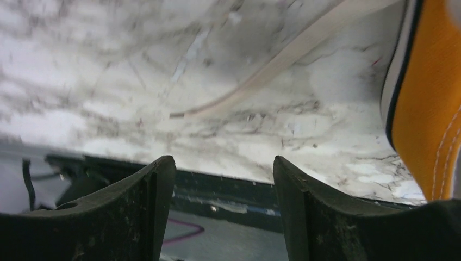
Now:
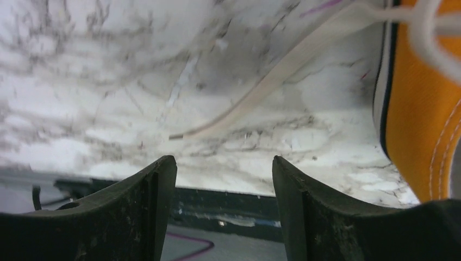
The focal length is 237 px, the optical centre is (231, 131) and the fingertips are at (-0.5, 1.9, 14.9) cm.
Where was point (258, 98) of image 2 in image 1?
[266, 79]
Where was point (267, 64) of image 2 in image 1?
[279, 43]
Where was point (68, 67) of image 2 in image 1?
[71, 33]
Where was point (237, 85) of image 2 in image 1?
[245, 64]
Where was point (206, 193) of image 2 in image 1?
[201, 177]
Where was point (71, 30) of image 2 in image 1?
out of view
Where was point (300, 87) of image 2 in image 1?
[310, 70]
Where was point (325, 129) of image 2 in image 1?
[329, 116]
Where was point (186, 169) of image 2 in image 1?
[184, 150]
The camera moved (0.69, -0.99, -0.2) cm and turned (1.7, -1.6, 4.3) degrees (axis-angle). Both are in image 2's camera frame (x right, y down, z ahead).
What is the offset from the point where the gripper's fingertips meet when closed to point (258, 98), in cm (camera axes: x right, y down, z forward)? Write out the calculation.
In image 1: (266, 79)
Lens distortion: small
Without the rotation = (266, 79) rotated by (-1.7, 1.6, -4.3) degrees = (269, 83)
Parallax in y = 83 - 98 = -15 px
Pixels from centre = 83 - 131 = -48 px
Depth = (focal length × move down - pixels from centre × move ahead) / parallax = (237 × (-0.99) - (-48) × (-0.2)) / (-15) = (-234.63 - 9.6) / (-15) = -244.23 / (-15) = 16.3 cm
Right of the camera = (x - centre x) × depth / focal length = (258 - 231) × 16.3 / 237 = 1.9 cm
Down from the camera = (y - centre y) × depth / focal length = (98 - 131) × 16.3 / 237 = -2.3 cm
Offset = (right, down, depth) - fingertips = (1.9, -2.3, 16.3) - (-0.5, 1.9, 14.9) = (2.4, -4.2, 1.4) cm
Is that point where the fingertips would close? no
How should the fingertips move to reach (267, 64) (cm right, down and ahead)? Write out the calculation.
In image 1: (279, 43)
Lens distortion: small
Without the rotation = (279, 43) rotated by (-1.7, 1.6, -4.3) degrees = (279, 47)
Parallax in y = 47 - 64 = -17 px
Pixels from centre = 47 - 131 = -84 px
Depth = (focal length × move down - pixels from centre × move ahead) / parallax = (237 × (-0.99) - (-84) × (-0.2)) / (-17) = (-234.63 - 16.8) / (-17) = -251.43 / (-17) = 14.8 cm
Right of the camera = (x - centre x) × depth / focal length = (267 - 231) × 14.8 / 237 = 2.2 cm
Down from the camera = (y - centre y) × depth / focal length = (64 - 131) × 14.8 / 237 = -4.2 cm
Offset = (right, down, depth) - fingertips = (2.2, -4.2, 14.8) - (-0.5, 1.9, 14.9) = (2.7, -6.1, -0.1) cm
Is that point where the fingertips would close? no
